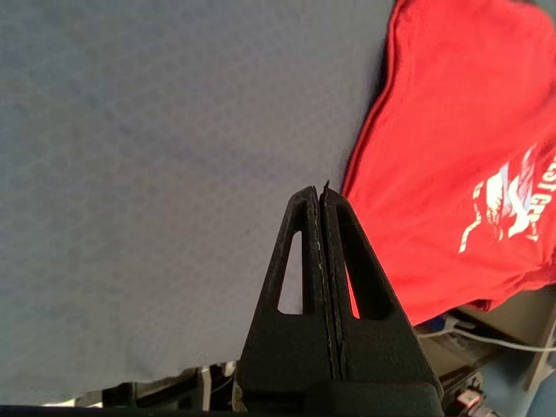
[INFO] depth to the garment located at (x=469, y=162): 13 in.
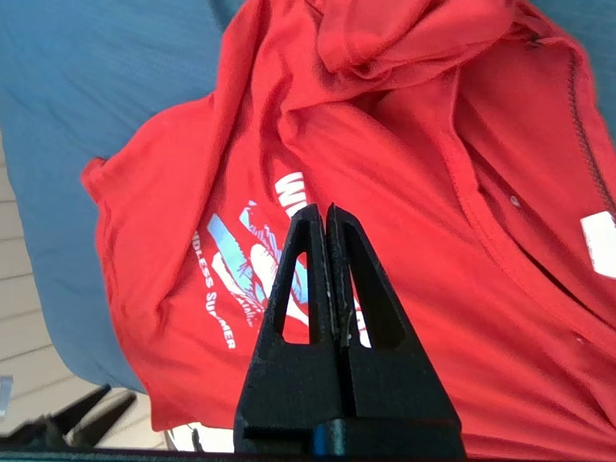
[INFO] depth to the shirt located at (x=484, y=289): 10 in.
